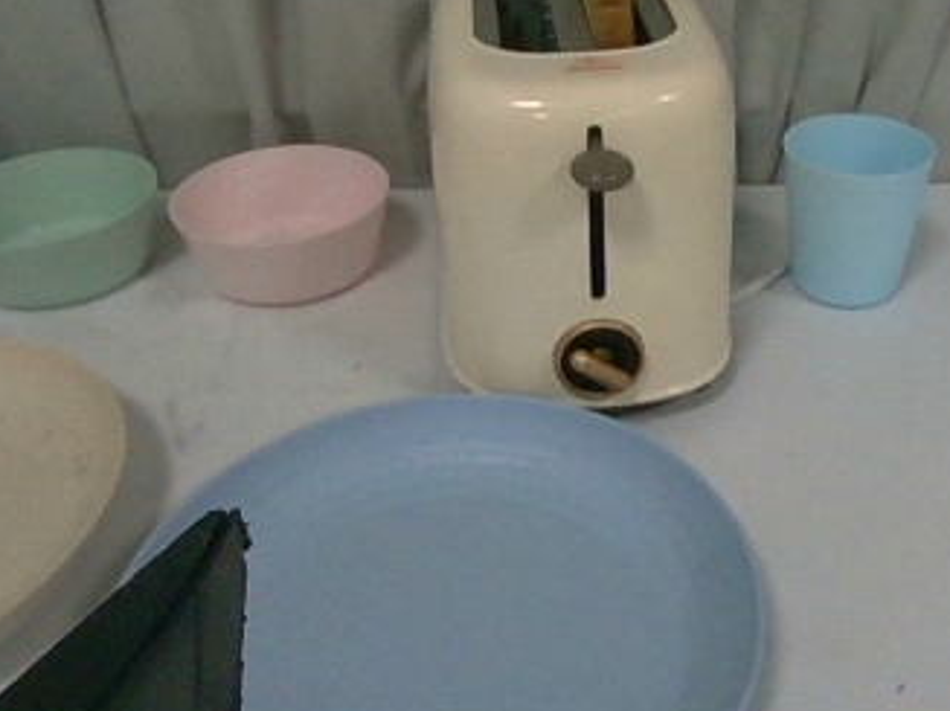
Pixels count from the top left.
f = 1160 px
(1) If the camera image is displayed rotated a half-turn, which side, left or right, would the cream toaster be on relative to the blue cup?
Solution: right
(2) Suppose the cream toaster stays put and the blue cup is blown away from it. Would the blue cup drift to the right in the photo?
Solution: yes
